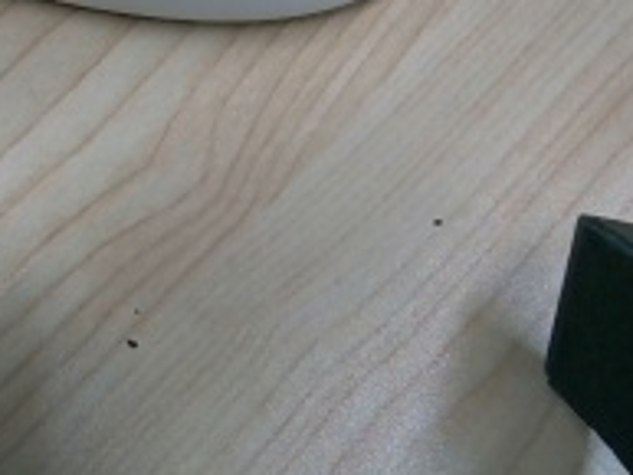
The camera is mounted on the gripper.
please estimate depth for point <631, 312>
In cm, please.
about 8.4 centimetres

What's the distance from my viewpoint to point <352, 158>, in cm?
about 11.9 centimetres

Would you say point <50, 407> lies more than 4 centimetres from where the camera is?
yes

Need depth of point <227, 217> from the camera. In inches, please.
about 4.3 inches

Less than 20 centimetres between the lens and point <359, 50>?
yes

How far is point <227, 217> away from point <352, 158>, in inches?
about 0.9 inches

